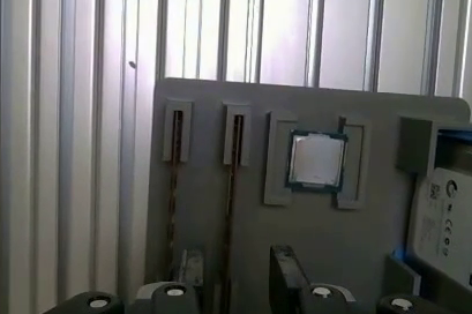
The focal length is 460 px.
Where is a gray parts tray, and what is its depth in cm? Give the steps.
Location: (341, 233)
Opposite edges: (148, 223), (404, 240)
Size in the image = √((404 − 148)² + (240 − 223)²) = 257 px
Actual size ≈ 17.0 cm
Depth = focal length × actual size ÷ size in the image = 460 × 17.0 ÷ 257 = 30.4 cm
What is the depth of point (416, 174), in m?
0.298
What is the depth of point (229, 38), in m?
0.294
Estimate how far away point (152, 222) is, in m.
0.295
